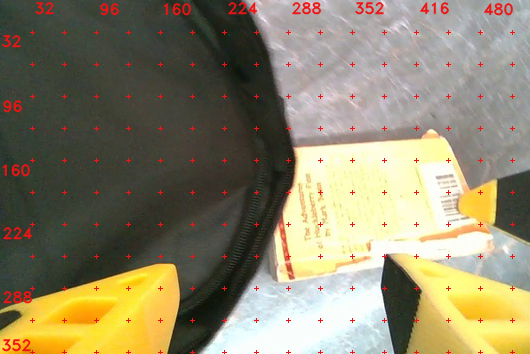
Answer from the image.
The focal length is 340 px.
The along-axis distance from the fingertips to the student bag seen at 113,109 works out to 17cm.
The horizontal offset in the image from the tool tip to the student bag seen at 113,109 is 12cm to the left.
